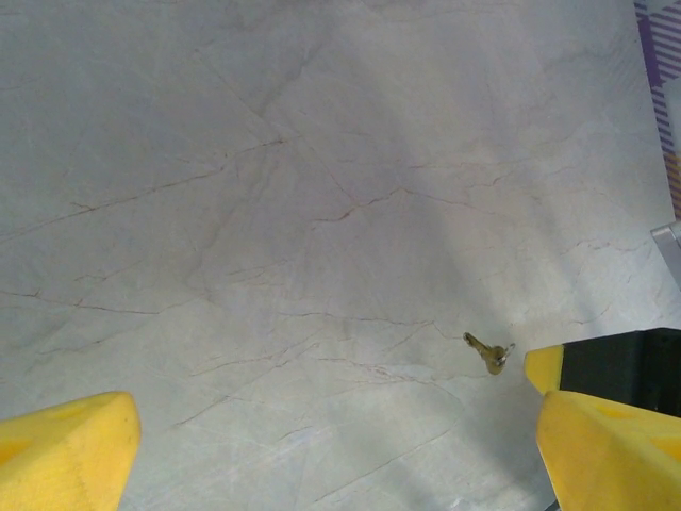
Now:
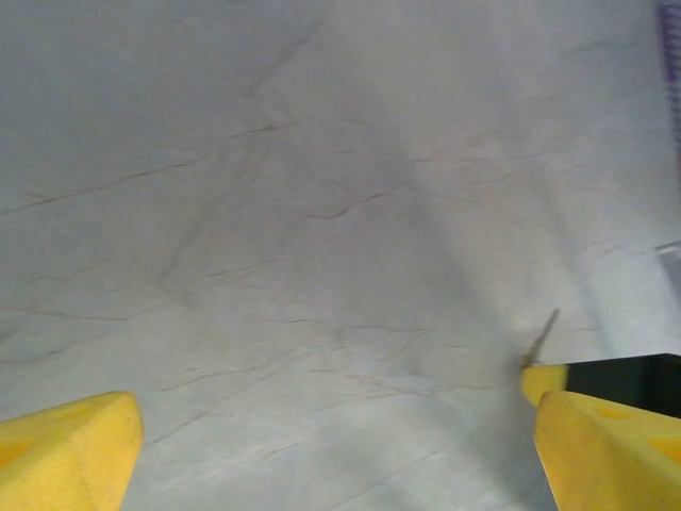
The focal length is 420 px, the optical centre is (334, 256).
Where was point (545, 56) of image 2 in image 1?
[530, 67]
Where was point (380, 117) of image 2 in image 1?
[378, 129]
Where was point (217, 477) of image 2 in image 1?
[239, 455]
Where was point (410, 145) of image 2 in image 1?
[406, 153]
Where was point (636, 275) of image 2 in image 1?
[627, 270]
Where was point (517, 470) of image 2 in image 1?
[516, 454]
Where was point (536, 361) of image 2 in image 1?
[531, 352]
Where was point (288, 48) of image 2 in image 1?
[294, 69]
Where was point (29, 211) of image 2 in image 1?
[74, 219]
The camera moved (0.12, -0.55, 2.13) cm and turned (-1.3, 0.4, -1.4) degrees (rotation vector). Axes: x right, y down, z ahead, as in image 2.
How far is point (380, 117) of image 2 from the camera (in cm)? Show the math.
Match in image 1: (378, 129)
Lens distortion: small
Without the rotation = (378, 129) rotated by (1.3, -0.4, 1.4) degrees = (379, 120)
Disparity in y = 120 - 117 = 3 px, too small to triangulate
Depth by eye ≈ 23.3 cm
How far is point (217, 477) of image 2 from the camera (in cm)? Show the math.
Match in image 1: (239, 455)
Lens distortion: small
Without the rotation = (239, 455) rotated by (1.3, -0.4, 1.4) degrees = (232, 441)
Disparity in y = 441 - 477 = -36 px
Pixels from centre = 441 - 256 = 185 px
Depth = (focal length · move down - pixels from centre · move ahead) / disparity = (420 · (-0.55) - 185 · 2.13) / (-36) = (-231 - 394.05) / (-36) = -625.05 / (-36) = 17.4 cm
